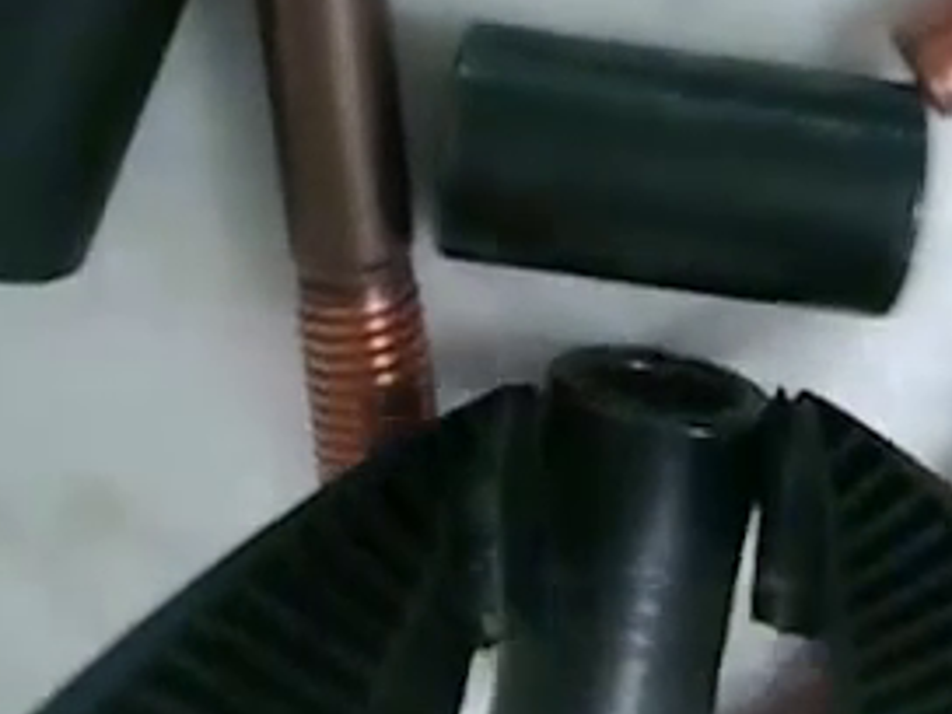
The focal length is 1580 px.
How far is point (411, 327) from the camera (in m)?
0.119
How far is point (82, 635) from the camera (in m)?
0.130
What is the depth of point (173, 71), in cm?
11.8
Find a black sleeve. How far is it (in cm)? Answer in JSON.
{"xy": [610, 628], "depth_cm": 11.4}
